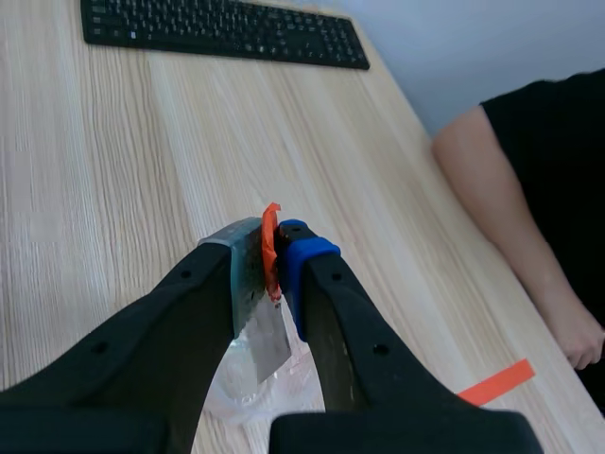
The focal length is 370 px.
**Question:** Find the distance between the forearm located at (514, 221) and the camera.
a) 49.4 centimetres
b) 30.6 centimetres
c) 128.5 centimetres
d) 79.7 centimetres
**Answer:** a

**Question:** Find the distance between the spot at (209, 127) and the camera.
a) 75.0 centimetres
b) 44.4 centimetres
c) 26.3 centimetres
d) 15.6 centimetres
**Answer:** b

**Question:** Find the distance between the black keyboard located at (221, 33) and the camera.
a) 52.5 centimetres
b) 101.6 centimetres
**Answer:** a

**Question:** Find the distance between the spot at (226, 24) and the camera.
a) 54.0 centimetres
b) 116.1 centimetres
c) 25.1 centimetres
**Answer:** a

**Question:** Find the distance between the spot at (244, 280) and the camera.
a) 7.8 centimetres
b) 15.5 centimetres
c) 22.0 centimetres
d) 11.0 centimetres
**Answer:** d

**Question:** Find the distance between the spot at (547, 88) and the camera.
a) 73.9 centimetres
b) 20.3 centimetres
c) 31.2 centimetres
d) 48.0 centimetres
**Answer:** d

